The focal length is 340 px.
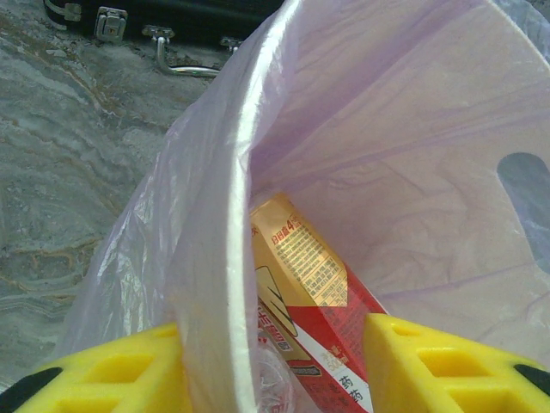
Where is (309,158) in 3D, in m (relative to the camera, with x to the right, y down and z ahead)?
(0.024, -0.038, 0.265)

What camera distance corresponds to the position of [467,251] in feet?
0.827

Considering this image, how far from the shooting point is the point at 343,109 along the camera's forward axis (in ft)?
0.723

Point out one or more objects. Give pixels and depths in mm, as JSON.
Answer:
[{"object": "labelled bottle", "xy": [318, 292], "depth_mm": 196}]

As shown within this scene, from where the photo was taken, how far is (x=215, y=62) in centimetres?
43.6

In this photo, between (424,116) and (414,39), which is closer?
(414,39)

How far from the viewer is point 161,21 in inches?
14.16

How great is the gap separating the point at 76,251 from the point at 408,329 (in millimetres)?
304

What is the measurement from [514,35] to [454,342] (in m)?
0.171

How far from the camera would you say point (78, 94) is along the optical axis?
33.4cm

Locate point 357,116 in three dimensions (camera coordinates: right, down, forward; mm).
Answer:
(52, -61, 226)

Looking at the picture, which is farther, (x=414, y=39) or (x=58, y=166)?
(x=58, y=166)

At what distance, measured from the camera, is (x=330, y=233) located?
0.310 meters

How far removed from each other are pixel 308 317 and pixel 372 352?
11.5 cm

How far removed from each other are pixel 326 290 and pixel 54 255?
0.783ft

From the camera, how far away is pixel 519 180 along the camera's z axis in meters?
0.223

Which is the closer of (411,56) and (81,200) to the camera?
(411,56)

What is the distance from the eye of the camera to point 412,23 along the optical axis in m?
0.165
